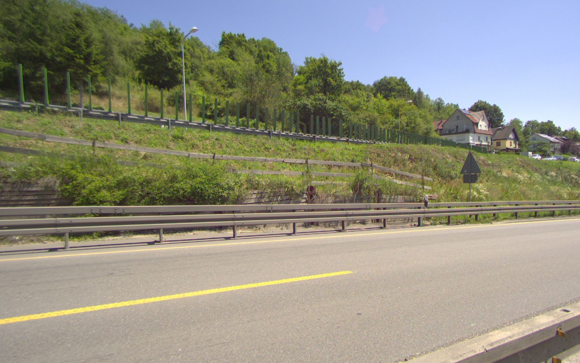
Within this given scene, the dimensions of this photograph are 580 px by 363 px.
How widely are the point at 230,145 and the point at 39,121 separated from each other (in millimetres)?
7188

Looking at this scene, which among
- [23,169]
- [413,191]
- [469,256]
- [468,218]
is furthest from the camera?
[413,191]

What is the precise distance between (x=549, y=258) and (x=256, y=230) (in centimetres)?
789

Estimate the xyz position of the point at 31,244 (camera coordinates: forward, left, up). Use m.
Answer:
(7.95, 6.02, -1.41)

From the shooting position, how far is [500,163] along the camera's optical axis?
37.6m

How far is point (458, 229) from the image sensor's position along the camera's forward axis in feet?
37.9

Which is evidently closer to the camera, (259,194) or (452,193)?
(259,194)

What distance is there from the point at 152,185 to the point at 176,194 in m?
0.71

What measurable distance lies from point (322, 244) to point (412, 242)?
2453mm

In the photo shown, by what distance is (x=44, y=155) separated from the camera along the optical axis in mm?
9137

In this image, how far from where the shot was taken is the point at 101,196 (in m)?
9.21

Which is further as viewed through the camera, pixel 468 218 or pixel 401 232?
pixel 468 218

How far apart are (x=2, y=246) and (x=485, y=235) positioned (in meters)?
12.7

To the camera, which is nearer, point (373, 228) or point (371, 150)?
point (373, 228)

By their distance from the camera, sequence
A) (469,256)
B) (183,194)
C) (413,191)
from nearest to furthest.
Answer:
1. (469,256)
2. (183,194)
3. (413,191)

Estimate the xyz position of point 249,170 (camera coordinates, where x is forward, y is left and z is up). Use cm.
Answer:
(1213, 145, 36)

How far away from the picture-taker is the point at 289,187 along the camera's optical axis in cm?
1259

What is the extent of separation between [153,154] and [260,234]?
432cm

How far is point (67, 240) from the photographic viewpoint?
833cm

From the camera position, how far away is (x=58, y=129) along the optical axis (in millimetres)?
11421

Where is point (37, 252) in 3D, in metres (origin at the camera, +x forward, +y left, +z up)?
(7.06, 5.21, -1.41)

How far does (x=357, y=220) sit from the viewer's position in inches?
561

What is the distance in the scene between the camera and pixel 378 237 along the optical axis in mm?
9576
